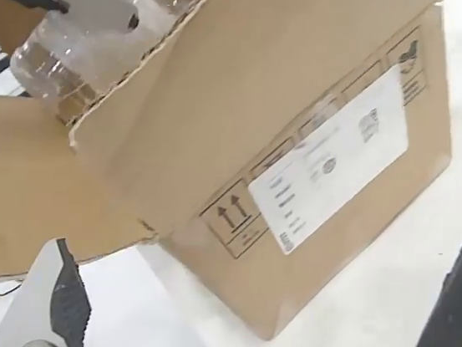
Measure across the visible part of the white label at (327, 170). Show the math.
Real size ~ 12.0 cm
Edges: (265, 221), (404, 108)
Size in the image = sqrt((404 - 265)**2 + (221 - 108)**2) = 179 px
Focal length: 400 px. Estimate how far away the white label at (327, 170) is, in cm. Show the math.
Depth = focal length * real size / size in the image = 400 * 12.0 / 179 = 26.8 cm
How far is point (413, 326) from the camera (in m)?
0.288
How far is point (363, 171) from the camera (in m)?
0.277
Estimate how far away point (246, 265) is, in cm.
26.1
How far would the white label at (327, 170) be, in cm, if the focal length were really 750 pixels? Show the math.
Depth = focal length * real size / size in the image = 750 * 12.0 / 179 = 50.3 cm
